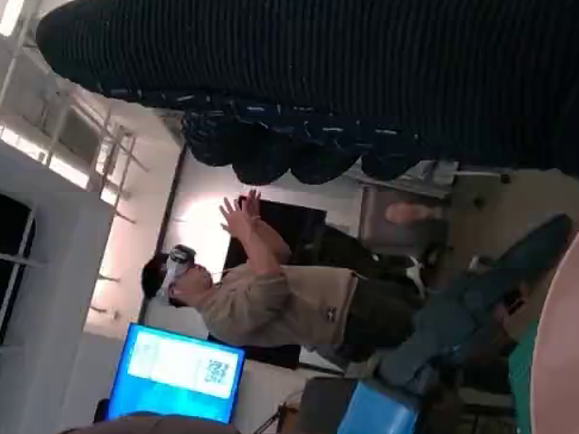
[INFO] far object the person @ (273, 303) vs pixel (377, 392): the person @ (273, 303)
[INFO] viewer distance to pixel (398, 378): 21.7 centimeters
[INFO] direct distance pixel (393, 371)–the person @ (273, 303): 105.1 centimeters
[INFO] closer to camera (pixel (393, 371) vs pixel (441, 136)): pixel (441, 136)
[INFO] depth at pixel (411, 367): 21.5 centimeters
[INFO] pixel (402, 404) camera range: 21.1 centimeters
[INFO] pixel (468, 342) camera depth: 20.8 centimeters
